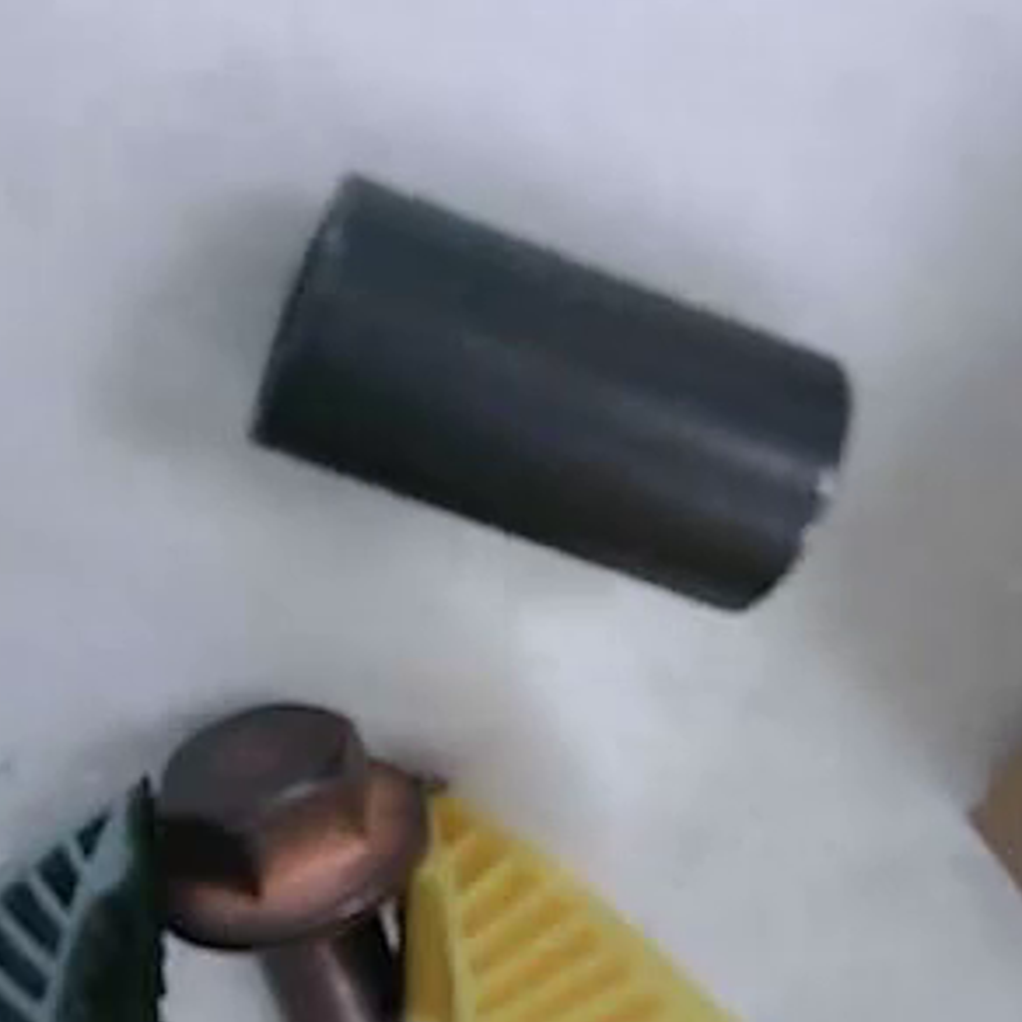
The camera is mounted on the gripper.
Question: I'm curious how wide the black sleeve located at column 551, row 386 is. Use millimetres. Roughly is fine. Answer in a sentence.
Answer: The true width of the black sleeve located at column 551, row 386 is 18mm.

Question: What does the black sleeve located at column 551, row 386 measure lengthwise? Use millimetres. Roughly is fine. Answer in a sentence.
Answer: Along its longest axis, the black sleeve located at column 551, row 386 measures 35mm.

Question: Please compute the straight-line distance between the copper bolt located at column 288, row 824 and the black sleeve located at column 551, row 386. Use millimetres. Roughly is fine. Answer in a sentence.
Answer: As the crow flies, the copper bolt located at column 288, row 824 to the black sleeve located at column 551, row 386 is 36mm.

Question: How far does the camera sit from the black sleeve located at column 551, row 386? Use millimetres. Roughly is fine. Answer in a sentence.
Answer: In this image, the depth of the black sleeve located at column 551, row 386 is roughly 97mm.

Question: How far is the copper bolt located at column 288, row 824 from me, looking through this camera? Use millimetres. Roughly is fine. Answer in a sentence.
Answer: Measured from the camera, the copper bolt located at column 288, row 824 is 111mm away.

